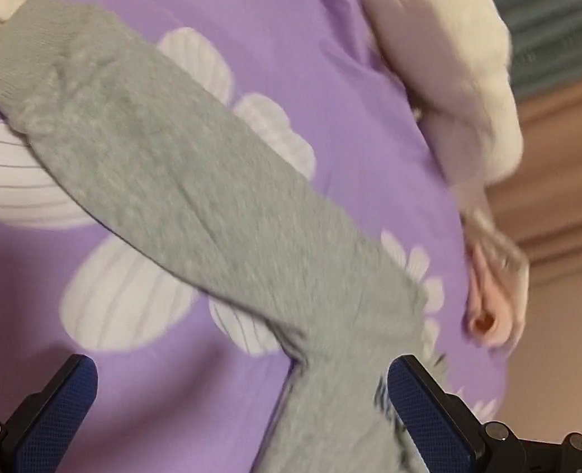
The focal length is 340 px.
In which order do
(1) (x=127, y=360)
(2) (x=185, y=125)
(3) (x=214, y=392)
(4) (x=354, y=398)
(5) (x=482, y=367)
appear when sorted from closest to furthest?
(1) (x=127, y=360) < (3) (x=214, y=392) < (2) (x=185, y=125) < (4) (x=354, y=398) < (5) (x=482, y=367)

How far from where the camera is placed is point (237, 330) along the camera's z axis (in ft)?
0.597

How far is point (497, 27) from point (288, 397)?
49.0 centimetres

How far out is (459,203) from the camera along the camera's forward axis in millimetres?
760

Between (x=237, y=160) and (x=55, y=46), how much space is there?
0.455ft

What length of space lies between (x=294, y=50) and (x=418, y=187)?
26.6cm

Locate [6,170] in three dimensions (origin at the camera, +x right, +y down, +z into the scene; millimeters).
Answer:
(-113, -29, 102)

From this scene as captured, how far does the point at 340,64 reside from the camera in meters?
0.396

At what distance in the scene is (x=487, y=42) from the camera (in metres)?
0.331

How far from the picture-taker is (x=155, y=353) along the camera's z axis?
138 millimetres

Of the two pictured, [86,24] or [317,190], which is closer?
[86,24]

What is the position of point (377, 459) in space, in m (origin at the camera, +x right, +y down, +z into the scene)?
(0.086, 0.200, 0.262)

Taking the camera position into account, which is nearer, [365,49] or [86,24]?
[86,24]

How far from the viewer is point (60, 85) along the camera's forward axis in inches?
4.68

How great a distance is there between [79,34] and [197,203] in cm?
11.2

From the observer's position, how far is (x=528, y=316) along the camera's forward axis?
1.318 meters

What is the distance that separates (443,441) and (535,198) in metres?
1.509

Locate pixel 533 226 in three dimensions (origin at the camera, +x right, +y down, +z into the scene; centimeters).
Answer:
(108.4, -6.1, 125.6)

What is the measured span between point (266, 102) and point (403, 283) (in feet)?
0.864

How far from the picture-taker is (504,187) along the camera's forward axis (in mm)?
1212

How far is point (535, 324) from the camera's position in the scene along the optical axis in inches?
49.59

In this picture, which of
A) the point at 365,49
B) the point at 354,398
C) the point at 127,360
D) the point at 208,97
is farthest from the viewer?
the point at 365,49

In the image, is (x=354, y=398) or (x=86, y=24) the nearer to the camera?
(x=86, y=24)
